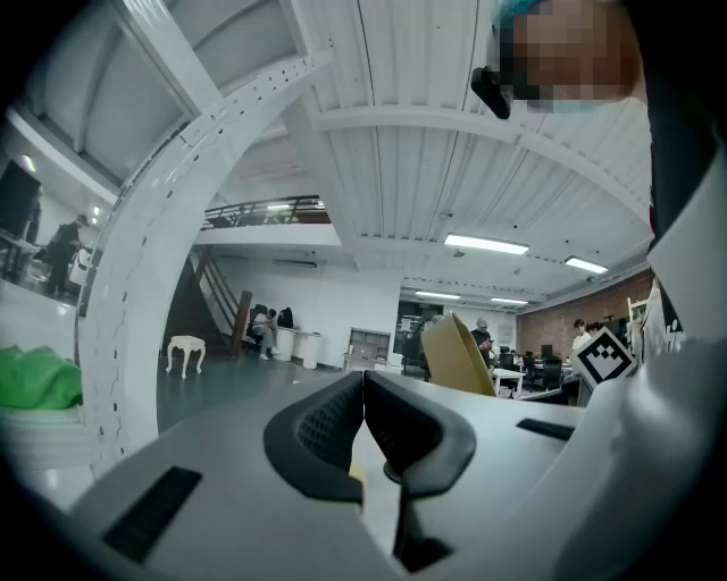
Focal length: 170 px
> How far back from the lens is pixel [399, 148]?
5.1 ft, roughly.
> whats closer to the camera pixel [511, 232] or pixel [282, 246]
Pixel [511, 232], it seems.
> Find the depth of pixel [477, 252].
I'd estimate 10.3 ft.
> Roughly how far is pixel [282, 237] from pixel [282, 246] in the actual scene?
~0.7 ft
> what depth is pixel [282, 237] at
The camera is 11.7 ft from pixel [282, 237].
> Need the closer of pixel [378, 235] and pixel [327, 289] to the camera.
That would be pixel [378, 235].
